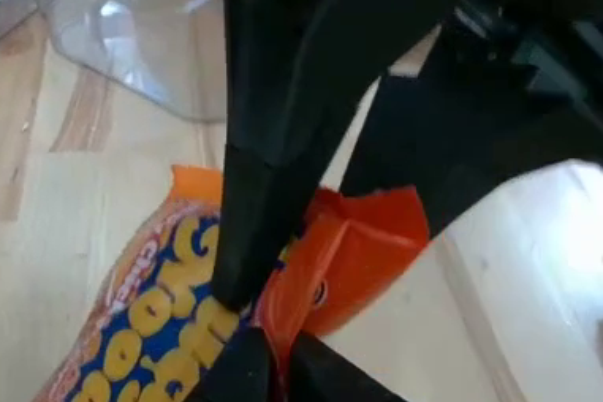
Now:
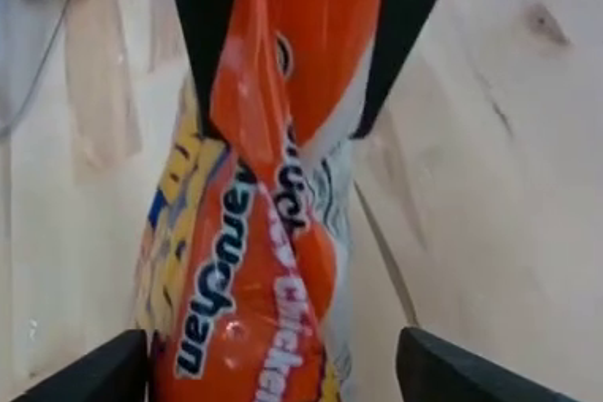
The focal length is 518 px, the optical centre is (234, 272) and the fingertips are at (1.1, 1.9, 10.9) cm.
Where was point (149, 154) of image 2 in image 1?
[21, 229]
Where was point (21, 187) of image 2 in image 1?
out of view
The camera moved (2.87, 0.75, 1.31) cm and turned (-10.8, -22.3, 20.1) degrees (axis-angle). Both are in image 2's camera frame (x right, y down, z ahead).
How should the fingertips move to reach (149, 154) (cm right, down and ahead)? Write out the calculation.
Match in image 1: (21, 229)
Lens distortion: small
Corrected for the turn = (21, 229) rotated by (10.8, 22.3, -20.1) degrees = (210, 175)
Disparity in x = 210 - 149 = 61 px
Pixels from centre = 210 - 234 = -24 px
Depth = (focal length × move right - pixels from centre × move ahead) / disparity = (518 × 2.87 - (-24) × 1.31) / 61 = (1486.66 - (-31.44)) / 61 = 1518.1 / 61 = 24.9 cm
Right of the camera = (x - centre x) × depth / focal length = (149 - 234) × 24.9 / 518 = -4.1 cm
Down from the camera = (y - centre y) × depth / focal length = (154 - 272) × 24.9 / 518 = -5.7 cm
Offset = (right, down, depth) - fingertips = (-4.1, -5.7, 24.9) - (1.1, 1.9, 10.9) = (-5.2, -7.6, 14.0) cm
Between the fingers? no
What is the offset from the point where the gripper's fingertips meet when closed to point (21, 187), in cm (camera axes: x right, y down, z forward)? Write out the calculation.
Match in image 1: out of view, so can't triangulate
Depth ≈ 28.8 cm
Right of the camera = (x - centre x) × depth / focal length = (21 - 234) × 28.8 / 518 = -11.8 cm
Down from the camera = (y - centre y) × depth / focal length = (187 - 272) × 28.8 / 518 = -4.7 cm
Offset = (right, down, depth) - fingertips = (-11.8, -4.7, 28.8) - (1.1, 1.9, 10.9) = (-12.9, -6.6, 17.9) cm
Between the fingers? no
